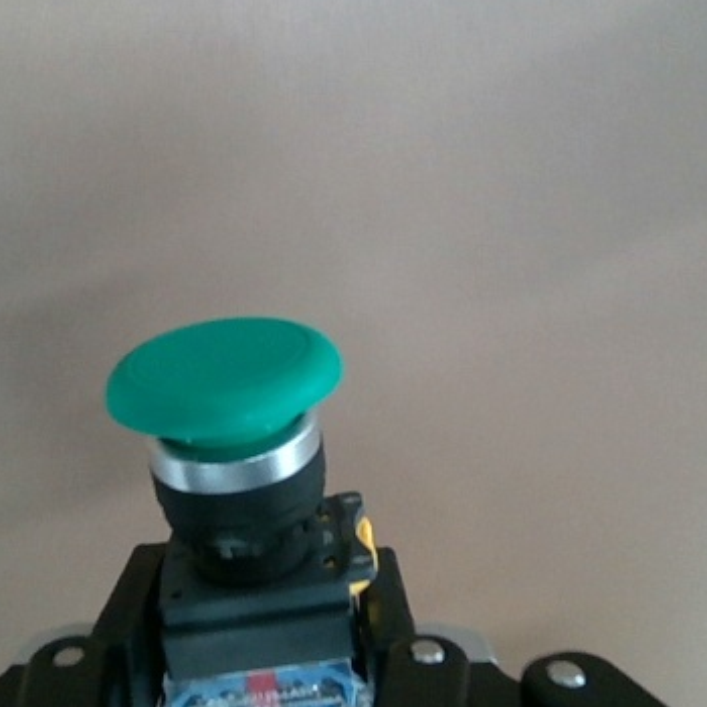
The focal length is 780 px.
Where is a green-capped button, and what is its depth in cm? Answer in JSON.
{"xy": [223, 386], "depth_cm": 12.7}
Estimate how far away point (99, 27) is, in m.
0.253
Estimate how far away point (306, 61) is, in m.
0.264
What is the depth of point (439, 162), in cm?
28.1
